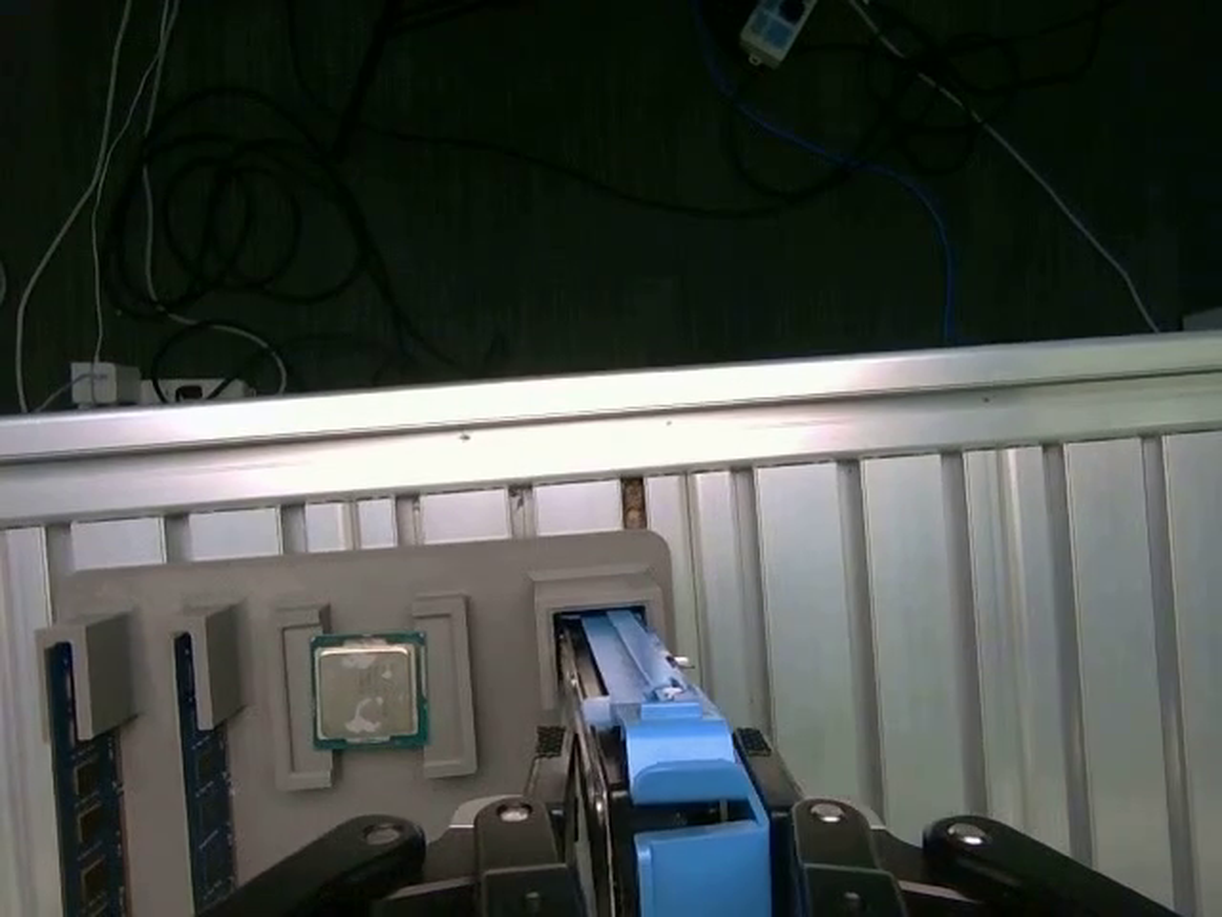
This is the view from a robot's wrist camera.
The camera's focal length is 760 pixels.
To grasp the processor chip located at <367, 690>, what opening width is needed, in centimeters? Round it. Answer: 4 cm
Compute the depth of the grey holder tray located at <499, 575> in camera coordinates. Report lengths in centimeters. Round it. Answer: 25 cm
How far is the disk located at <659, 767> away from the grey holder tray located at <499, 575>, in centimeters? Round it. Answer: 15 cm
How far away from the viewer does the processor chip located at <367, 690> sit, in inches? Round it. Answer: 9 in
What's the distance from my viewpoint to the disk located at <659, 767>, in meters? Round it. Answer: 0.11 m
